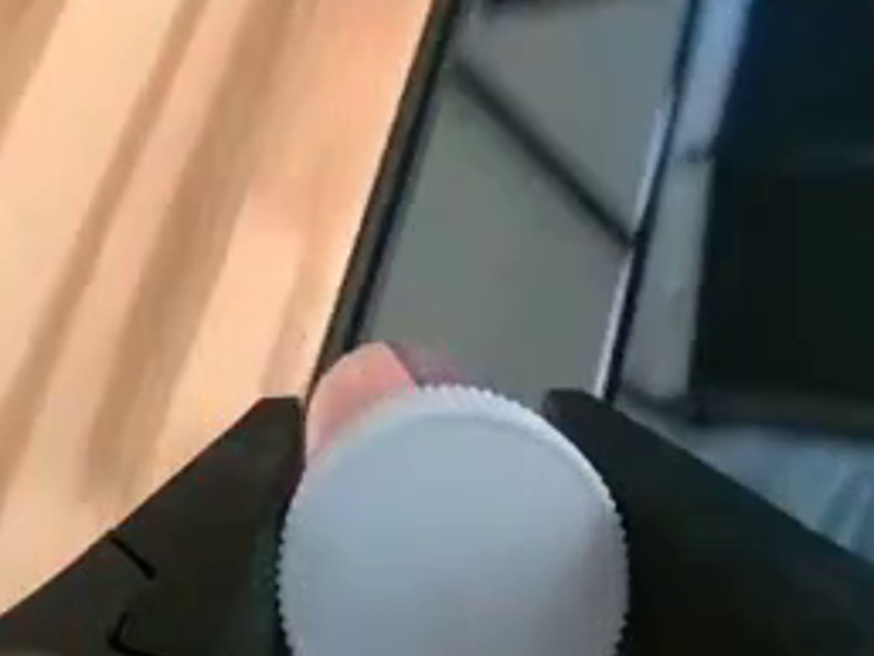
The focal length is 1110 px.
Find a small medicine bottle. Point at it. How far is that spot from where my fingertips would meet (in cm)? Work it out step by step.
Where the fingertips would meet: pixel (419, 448), depth ~ 11.0 cm
Small medicine bottle: pixel (450, 576), depth ~ 7.8 cm
Ahead = object depth - fingertip depth = 7.8 - 11.0 = -3.2 cm
Right of the fingertips ~ -0.1 cm
Down from the fingertips ~ 0.4 cm
Straight-line distance = sqrt(ahead**2 + right**2 + down**2) = sqrt((-3.2)**2 + (-0.1)**2 + 0.4**2) = 3.2 cm
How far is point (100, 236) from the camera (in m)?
0.33
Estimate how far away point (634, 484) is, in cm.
8.3
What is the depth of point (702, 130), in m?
2.33
